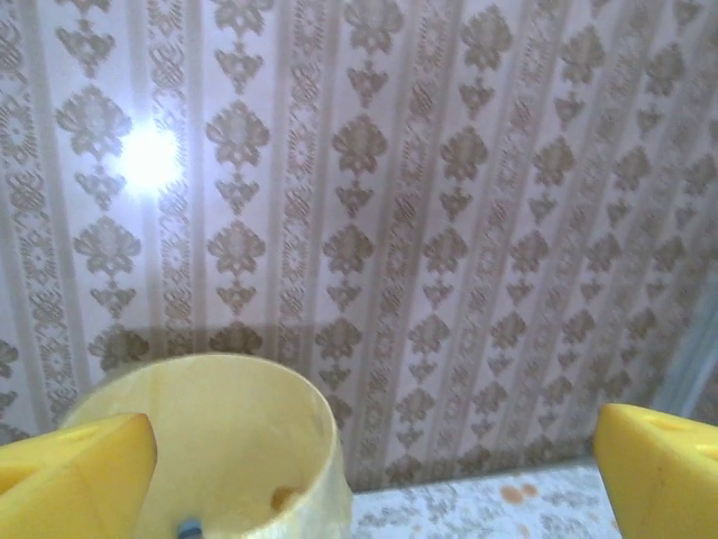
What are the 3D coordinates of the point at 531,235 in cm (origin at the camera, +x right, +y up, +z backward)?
(24.9, 5.2, -64.5)

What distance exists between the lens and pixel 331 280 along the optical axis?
58.6 cm

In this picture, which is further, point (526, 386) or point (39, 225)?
point (526, 386)

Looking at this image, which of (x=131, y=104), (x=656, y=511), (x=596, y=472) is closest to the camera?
(x=656, y=511)

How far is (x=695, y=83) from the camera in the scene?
2.024ft

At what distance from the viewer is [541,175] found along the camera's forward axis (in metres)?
0.61

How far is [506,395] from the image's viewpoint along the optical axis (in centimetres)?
76.7

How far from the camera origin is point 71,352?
1.735ft

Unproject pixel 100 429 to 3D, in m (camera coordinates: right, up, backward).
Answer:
(-0.050, -0.031, -0.083)

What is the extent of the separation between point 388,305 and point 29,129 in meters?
0.46

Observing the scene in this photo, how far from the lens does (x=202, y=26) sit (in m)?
0.43

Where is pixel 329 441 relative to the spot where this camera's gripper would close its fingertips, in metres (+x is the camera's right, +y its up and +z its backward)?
(-0.037, -0.145, -0.362)

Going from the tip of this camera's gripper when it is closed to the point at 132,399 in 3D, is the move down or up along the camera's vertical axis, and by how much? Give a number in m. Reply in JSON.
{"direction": "down", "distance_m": 0.112}

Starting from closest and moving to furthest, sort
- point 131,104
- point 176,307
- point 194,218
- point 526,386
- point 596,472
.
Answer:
1. point 131,104
2. point 194,218
3. point 176,307
4. point 526,386
5. point 596,472

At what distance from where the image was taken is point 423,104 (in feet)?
1.73

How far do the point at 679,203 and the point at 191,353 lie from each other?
2.552 ft

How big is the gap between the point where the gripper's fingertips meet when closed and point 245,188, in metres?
0.46

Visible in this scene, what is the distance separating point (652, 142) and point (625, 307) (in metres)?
0.28

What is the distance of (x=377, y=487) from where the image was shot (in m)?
0.77

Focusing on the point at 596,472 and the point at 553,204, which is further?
the point at 596,472

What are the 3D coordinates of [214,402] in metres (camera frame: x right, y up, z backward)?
(-0.191, -0.170, -0.561)

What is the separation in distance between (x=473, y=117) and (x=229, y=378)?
45.2 cm

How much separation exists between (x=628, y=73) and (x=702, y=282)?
0.44 meters

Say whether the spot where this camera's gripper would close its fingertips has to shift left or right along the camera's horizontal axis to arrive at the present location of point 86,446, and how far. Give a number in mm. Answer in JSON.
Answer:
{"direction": "left", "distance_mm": 50}

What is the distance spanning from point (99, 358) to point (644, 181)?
2.652 feet

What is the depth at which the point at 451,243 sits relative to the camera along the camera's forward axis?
614mm

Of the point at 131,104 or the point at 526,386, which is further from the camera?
the point at 526,386
